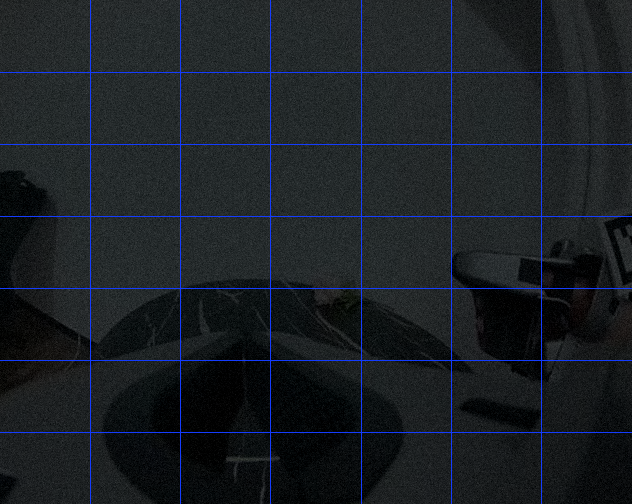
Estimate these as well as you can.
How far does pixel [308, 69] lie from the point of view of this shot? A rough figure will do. 69 centimetres
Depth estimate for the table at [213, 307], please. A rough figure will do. 59 centimetres
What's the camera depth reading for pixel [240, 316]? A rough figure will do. 58 centimetres
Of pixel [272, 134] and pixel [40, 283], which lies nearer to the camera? Pixel [272, 134]
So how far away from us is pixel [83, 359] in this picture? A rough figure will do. 91 centimetres
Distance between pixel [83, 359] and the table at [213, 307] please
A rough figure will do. 114 centimetres
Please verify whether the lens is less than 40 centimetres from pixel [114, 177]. No
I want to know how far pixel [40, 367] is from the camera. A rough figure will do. 70 centimetres
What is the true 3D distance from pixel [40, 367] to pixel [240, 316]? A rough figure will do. 129 centimetres
